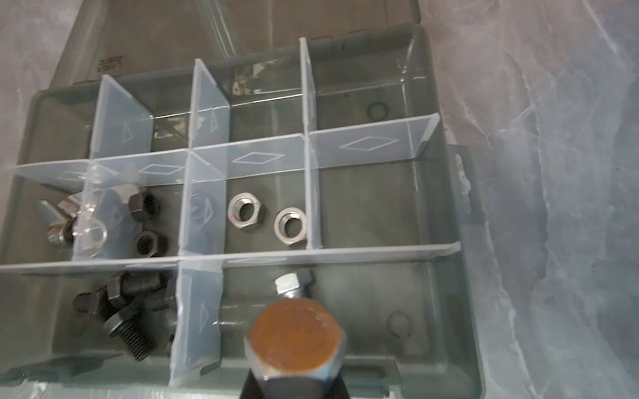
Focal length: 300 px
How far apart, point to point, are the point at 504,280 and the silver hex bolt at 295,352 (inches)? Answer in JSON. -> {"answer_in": 6.8}
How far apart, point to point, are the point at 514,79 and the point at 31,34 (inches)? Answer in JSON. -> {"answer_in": 19.0}
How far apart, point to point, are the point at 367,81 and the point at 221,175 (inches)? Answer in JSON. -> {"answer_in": 5.0}
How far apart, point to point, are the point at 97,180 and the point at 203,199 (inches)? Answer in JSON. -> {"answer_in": 2.9}
